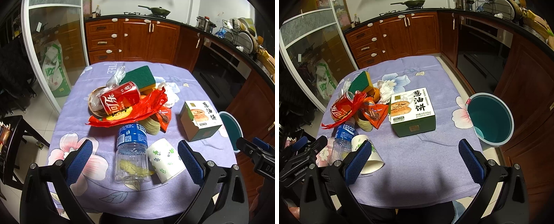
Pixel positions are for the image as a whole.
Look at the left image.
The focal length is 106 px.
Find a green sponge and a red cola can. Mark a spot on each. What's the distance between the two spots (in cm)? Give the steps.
Green sponge: pixel (139, 77), depth ≈ 31.2 cm
Red cola can: pixel (119, 98), depth ≈ 24.7 cm
Difference in the image plane ≈ 8.8 cm
Depth difference = 31.2 − 24.7 = 6.5 cm
Straight-line distance = √(difference in the image plane² + depth difference²) = √(8.8² + 6.5²) = 10.9 cm
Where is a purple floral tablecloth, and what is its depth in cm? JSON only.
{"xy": [96, 193], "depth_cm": 16.9}
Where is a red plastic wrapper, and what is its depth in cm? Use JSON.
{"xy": [137, 112], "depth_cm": 24.1}
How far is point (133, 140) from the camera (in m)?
0.189
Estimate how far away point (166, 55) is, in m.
1.341
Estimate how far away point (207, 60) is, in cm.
71.8
